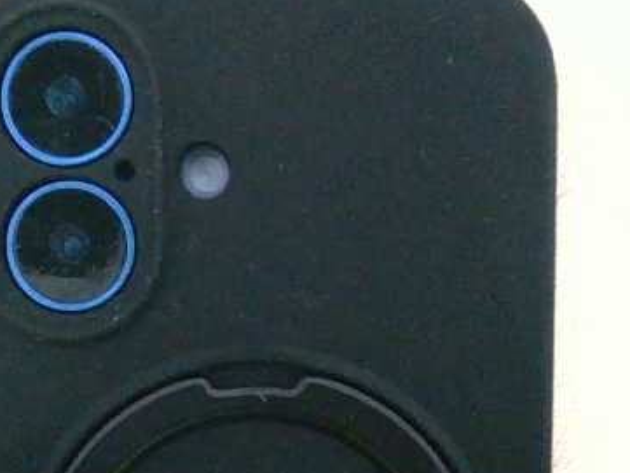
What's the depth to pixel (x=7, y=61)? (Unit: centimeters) 8.0cm
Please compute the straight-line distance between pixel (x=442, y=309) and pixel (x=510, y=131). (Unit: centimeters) 2.3cm
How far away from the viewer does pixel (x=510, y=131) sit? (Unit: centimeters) 8.6cm
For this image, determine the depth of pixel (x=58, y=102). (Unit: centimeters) 8.1cm
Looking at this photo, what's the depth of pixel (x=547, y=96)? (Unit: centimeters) 8.7cm
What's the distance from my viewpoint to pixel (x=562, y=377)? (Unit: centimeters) 9.8cm
